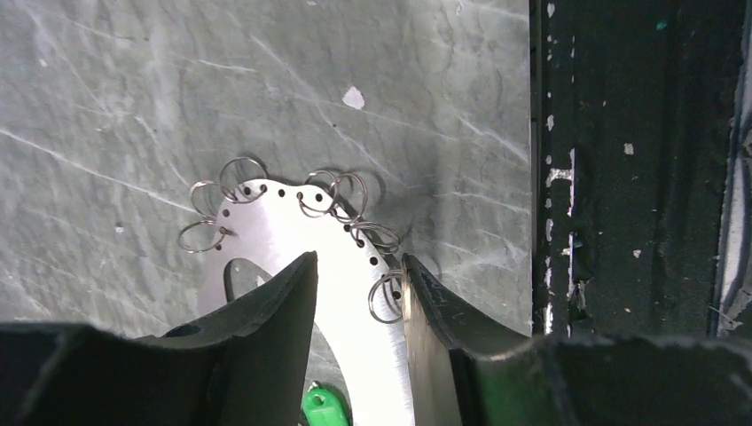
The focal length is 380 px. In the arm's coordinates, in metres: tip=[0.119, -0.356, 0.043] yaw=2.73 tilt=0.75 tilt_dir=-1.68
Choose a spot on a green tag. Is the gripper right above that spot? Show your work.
Green tag: pixel (322, 406)
Going straight down, the gripper lands at: (380, 242)
Gap right in the image ≈ -0.031 m
Gap up in the image ≈ -0.093 m
Image right, in the arm's axes = (cos(yaw), sin(yaw)) = (cos(2.73), sin(2.73)) = (-0.916, 0.400)
Image up, in the arm's axes = (-sin(yaw), cos(yaw)) = (-0.400, -0.916)
Move = gap right × image right + gap up × image up = -0.031 × (-0.916, 0.400) + (-0.093) × (-0.400, -0.916) = (0.066, 0.073) m
Target = tip + move = (0.119, -0.356) + (0.066, 0.073) = (0.185, -0.283) m
Length of the move = √(0.066² + 0.073²) = 0.098 m
Lined up (within 0.02 m)? 0.098 ≥ 0.02, so no
